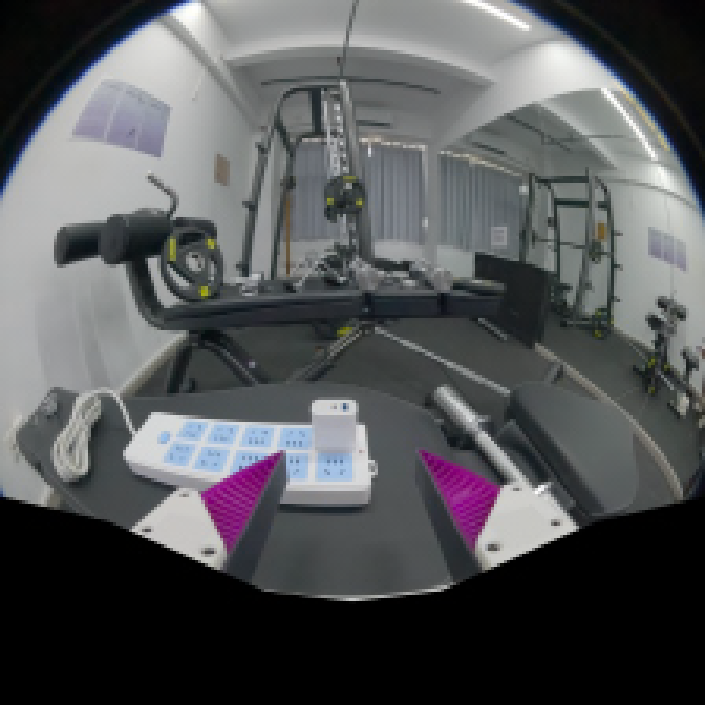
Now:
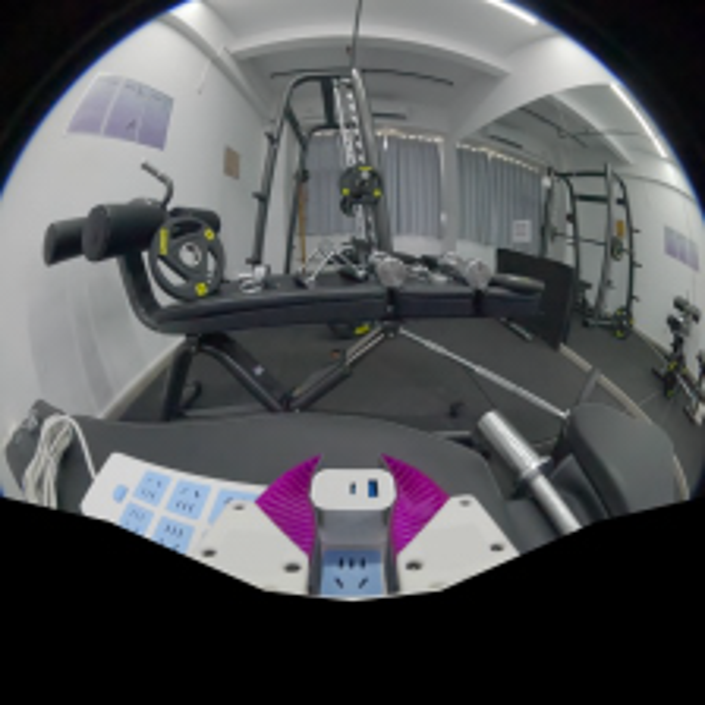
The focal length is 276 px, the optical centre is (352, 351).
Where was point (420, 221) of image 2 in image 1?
[402, 227]
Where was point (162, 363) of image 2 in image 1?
[158, 361]
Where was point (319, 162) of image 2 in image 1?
[305, 168]
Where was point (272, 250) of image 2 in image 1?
[259, 255]
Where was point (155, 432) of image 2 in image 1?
[184, 400]
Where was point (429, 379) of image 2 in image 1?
[407, 375]
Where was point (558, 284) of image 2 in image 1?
[533, 287]
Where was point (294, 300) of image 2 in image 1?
[285, 302]
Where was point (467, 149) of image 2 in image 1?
[450, 156]
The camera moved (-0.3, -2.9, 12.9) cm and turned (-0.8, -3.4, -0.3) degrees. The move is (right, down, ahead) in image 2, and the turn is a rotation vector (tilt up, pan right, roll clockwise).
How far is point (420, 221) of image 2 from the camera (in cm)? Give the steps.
In image 1: (402, 227)
Lens distortion: too large to triangulate
Depth by eye ≈ 403.0 cm
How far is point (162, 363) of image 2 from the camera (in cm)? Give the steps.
In image 1: (158, 361)
Lens distortion: too large to triangulate
Depth by eye ≈ 145.4 cm
